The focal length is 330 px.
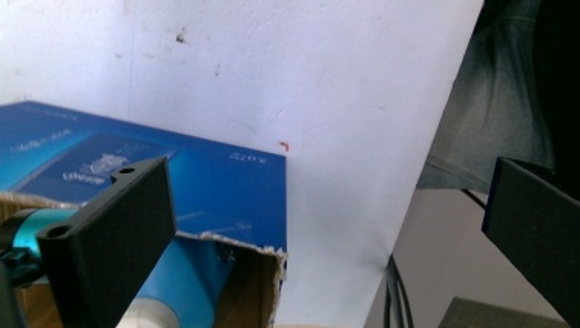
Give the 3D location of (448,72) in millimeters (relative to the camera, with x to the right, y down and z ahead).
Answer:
(151, -87, 312)

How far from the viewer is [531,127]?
39.6 centimetres

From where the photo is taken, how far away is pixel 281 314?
0.405m

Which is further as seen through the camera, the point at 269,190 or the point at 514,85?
the point at 514,85

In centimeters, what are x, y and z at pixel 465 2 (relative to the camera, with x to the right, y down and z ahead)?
(15.7, -14.5, 29.1)

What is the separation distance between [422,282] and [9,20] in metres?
1.259

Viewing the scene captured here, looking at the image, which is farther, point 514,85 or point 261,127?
point 514,85

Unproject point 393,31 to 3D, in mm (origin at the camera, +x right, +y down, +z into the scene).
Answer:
(94, -121, 298)

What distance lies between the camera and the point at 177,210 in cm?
19.7

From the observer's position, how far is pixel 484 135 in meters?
0.410

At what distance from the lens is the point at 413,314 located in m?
1.225

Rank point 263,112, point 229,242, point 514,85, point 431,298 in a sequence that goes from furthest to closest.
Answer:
1. point 431,298
2. point 514,85
3. point 263,112
4. point 229,242

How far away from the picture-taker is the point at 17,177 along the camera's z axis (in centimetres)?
19.1

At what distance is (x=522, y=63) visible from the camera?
0.402 meters

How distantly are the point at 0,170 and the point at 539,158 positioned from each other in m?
0.523

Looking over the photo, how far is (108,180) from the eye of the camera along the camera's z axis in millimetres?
209

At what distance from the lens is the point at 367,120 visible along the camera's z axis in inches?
12.80

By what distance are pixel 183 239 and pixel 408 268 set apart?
3.652 ft

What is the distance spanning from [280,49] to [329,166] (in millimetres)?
123

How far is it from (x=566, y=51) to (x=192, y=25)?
389mm

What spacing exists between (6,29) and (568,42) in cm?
54.7

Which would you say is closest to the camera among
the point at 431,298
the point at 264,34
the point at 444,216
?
the point at 264,34
